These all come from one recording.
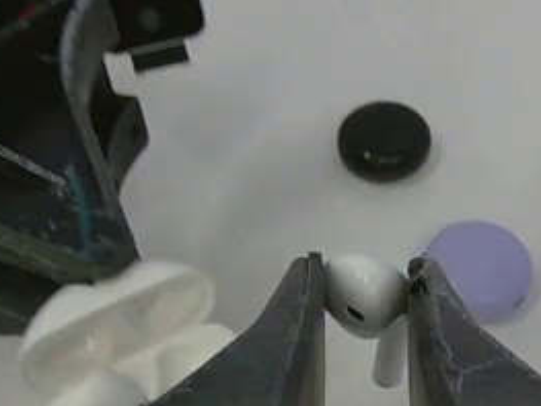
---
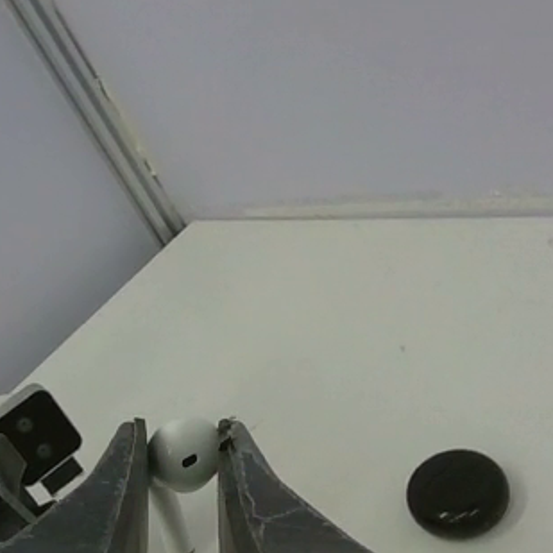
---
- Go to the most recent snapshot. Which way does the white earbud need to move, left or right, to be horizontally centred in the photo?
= right
